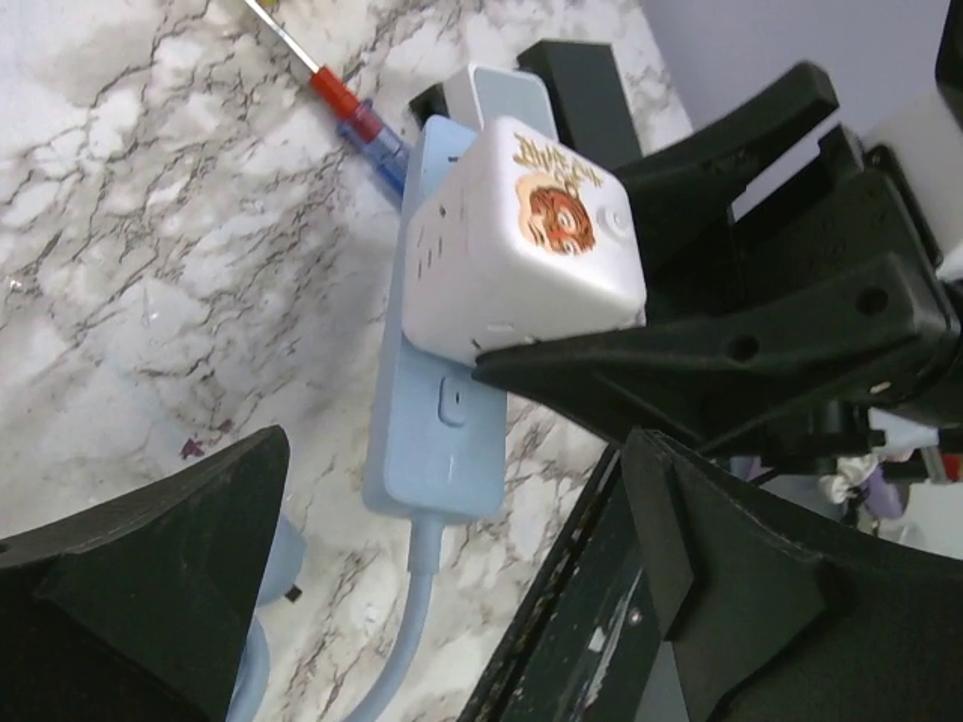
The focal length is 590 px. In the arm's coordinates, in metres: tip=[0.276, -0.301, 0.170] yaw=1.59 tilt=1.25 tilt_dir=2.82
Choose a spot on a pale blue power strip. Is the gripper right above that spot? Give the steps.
Pale blue power strip: pixel (437, 447)
Going straight down, the gripper lands at: (221, 468)
Error right in the picture ~ 0.022 m
Error up in the picture ~ 0.003 m
Picture right, in the arm's axes = (cos(yaw), sin(yaw)) = (cos(1.59), sin(1.59)) = (-0.019, 1.000)
Picture up, in the arm's axes = (-sin(yaw), cos(yaw)) = (-1.000, -0.019)
Move = error right * picture right + error up * picture up = 0.022 * (-0.019, 1.000) + 0.003 * (-1.000, -0.019) = (-0.003, 0.022) m
Goal = tip + move = (0.276, -0.301) + (-0.003, 0.022) = (0.273, -0.279) m
Distance to move = sqrt((-0.003)**2 + 0.022**2) = 0.022 m
Lined up (within 0.02 m)? 0.022 >= 0.02, so no
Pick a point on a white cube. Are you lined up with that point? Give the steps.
White cube: pixel (522, 248)
Going straight down, the gripper lands at: (221, 468)
Error right in the picture ~ 0.006 m
Error up in the picture ~ 0.049 m
Picture right, in the arm's axes = (cos(yaw), sin(yaw)) = (cos(1.59), sin(1.59)) = (-0.019, 1.000)
Picture up, in the arm's axes = (-sin(yaw), cos(yaw)) = (-1.000, -0.019)
Move = error right * picture right + error up * picture up = 0.006 * (-0.019, 1.000) + 0.049 * (-1.000, -0.019) = (-0.049, 0.005) m
Goal = tip + move = (0.276, -0.301) + (-0.049, 0.005) = (0.227, -0.296) m
Distance to move = sqrt((-0.049)**2 + 0.005**2) = 0.049 m
Lined up (within 0.02 m)? 0.049 >= 0.02, so no
